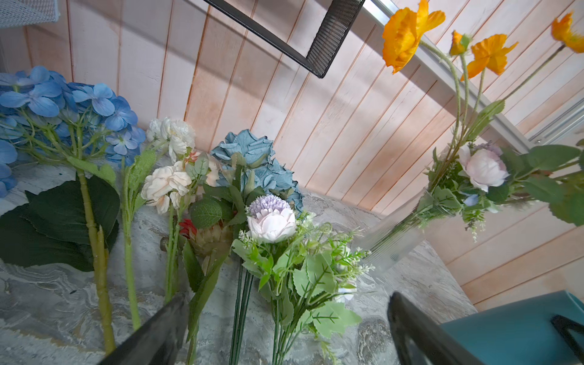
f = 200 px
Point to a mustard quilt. The camera can't see the mustard quilt from here.
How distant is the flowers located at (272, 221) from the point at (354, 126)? ~40.1 cm
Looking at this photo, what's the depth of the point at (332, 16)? 30.1 cm or so.
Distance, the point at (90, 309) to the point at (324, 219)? The distance is about 42.8 cm.
